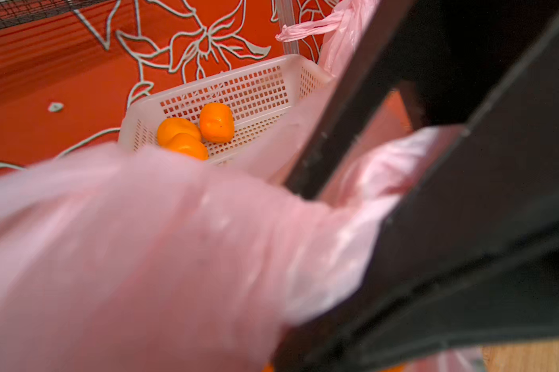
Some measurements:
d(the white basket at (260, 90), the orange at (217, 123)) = 13.2cm
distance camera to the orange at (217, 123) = 49.6cm
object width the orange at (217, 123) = 6.1cm
